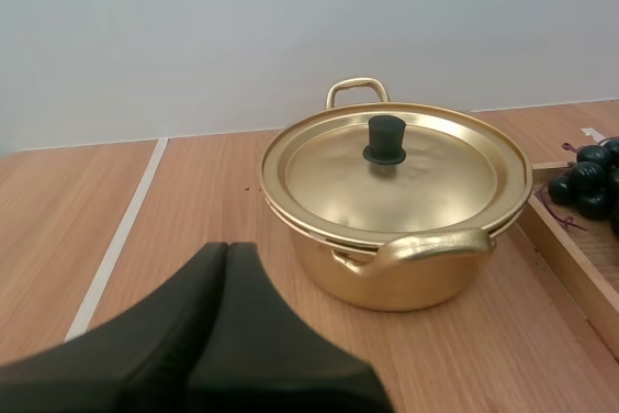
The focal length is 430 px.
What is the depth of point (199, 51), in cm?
45.2
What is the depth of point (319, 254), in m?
0.25
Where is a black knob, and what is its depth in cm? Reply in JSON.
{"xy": [385, 127], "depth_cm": 26.5}
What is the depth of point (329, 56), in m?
0.45
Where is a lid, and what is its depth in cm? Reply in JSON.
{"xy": [367, 174], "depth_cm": 26.2}
